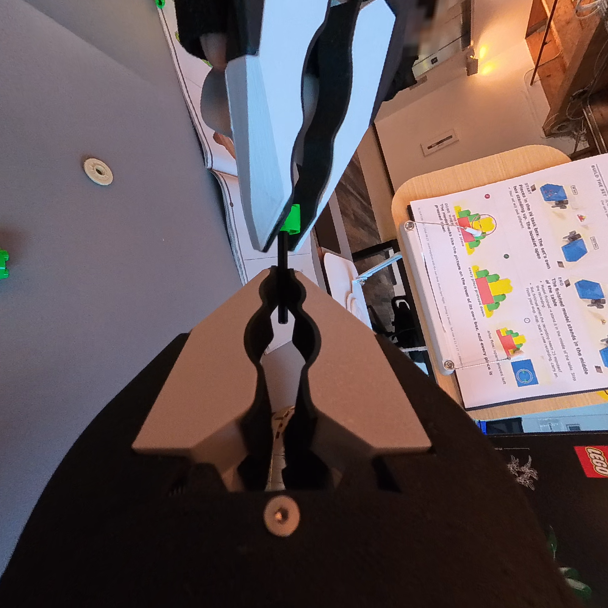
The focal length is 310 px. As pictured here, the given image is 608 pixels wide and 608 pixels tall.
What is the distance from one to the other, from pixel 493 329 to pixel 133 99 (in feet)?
1.51

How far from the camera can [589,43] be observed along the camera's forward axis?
3.89 metres

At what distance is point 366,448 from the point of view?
6.5 centimetres

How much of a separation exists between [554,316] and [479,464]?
1.433ft

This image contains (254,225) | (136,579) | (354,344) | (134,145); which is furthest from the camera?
(134,145)

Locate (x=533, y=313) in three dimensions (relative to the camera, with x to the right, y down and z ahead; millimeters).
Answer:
(289, 11, 407)

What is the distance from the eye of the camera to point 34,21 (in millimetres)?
181

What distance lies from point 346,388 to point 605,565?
33.2 cm

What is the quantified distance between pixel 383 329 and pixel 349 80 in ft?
9.17

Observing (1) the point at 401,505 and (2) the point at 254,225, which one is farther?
(2) the point at 254,225

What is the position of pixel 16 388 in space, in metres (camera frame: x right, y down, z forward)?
(-0.132, 0.039, 0.132)

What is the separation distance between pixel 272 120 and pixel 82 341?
15.0cm

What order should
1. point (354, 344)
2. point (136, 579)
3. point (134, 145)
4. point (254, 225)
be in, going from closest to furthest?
point (136, 579) → point (354, 344) → point (254, 225) → point (134, 145)

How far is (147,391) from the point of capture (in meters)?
0.07

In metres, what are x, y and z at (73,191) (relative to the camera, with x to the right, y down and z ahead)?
(-0.141, -0.069, 0.176)

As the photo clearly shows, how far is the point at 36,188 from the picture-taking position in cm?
15.9

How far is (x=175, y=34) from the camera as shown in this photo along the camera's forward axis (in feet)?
1.00

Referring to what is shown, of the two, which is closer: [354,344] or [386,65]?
[354,344]

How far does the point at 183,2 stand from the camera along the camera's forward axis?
103 mm

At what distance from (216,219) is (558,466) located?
1.278 feet

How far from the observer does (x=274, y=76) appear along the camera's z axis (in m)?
0.10

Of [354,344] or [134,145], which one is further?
[134,145]

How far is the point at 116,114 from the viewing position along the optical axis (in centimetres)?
21.8
